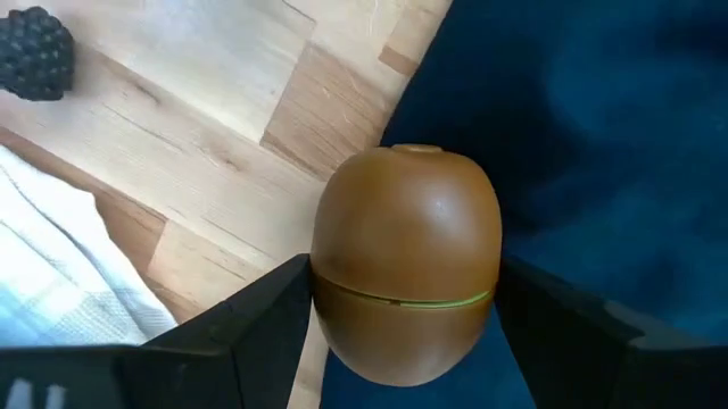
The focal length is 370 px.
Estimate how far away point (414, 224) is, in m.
0.084
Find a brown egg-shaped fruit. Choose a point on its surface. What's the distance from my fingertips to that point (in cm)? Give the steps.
Where the fingertips would meet: at (406, 268), depth: about 10.9 cm
Brown egg-shaped fruit: at (408, 267), depth: about 8.4 cm
Forward = object depth - fingertip depth = 8.4 - 10.9 = -2.5 cm
Right of the fingertips: about -0.2 cm
Down from the fingertips: about -0.5 cm
Straight-line distance = sqrt(forward^2 + right^2 + down^2) = sqrt((-2.5)^2 + (-0.2)^2 + (-0.5)^2) = 2.6 cm
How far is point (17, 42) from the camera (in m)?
0.109
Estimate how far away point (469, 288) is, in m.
0.087
